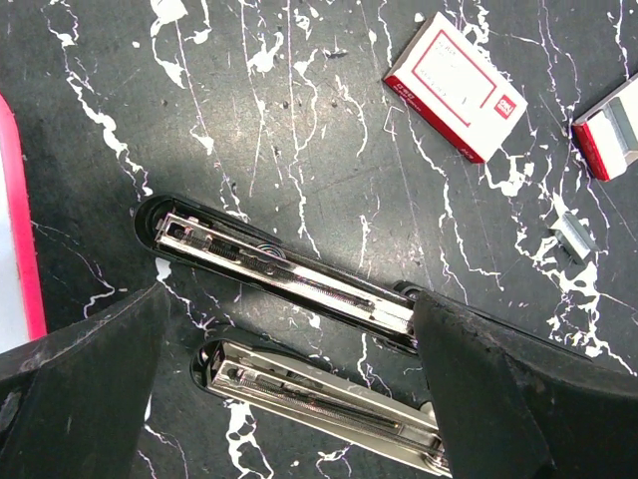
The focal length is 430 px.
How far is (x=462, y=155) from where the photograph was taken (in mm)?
237

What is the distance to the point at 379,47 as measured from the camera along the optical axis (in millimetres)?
215

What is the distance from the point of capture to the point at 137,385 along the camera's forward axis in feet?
0.391

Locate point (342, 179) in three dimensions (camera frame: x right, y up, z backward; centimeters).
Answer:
(1.2, 3.0, -21.9)

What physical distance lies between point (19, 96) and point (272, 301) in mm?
145

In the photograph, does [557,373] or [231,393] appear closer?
[557,373]

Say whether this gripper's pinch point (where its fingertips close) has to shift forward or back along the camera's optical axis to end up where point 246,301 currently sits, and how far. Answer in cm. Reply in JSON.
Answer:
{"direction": "forward", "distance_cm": 6.6}

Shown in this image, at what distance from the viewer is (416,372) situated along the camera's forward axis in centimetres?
24.9

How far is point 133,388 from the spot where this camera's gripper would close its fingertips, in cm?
5.7

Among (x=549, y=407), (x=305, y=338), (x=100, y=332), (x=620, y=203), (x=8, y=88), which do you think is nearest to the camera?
(x=549, y=407)

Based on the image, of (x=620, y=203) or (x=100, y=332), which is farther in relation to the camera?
(x=620, y=203)

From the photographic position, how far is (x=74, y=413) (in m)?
0.085

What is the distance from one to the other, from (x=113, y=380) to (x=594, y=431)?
0.324 feet

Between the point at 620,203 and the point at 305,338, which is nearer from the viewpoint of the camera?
the point at 305,338

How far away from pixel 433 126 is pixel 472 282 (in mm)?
91

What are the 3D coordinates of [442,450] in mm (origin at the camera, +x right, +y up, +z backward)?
(66, -113, -232)

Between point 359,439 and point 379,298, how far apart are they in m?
0.072

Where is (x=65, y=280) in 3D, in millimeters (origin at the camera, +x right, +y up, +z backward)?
(-116, -19, -189)

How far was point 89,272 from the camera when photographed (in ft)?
0.629

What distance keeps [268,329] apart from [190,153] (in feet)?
0.313

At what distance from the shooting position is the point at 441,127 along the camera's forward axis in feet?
0.742

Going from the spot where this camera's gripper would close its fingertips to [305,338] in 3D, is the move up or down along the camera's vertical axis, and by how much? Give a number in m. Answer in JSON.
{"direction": "down", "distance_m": 0.033}

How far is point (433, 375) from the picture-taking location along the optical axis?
12.9 cm

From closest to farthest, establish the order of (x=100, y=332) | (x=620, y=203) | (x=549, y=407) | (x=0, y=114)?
(x=549, y=407) → (x=100, y=332) → (x=0, y=114) → (x=620, y=203)

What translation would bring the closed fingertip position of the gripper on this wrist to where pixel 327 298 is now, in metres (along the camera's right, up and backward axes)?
(0.015, -0.009, -0.054)

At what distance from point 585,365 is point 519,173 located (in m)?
0.185

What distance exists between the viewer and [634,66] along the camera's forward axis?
0.852 ft
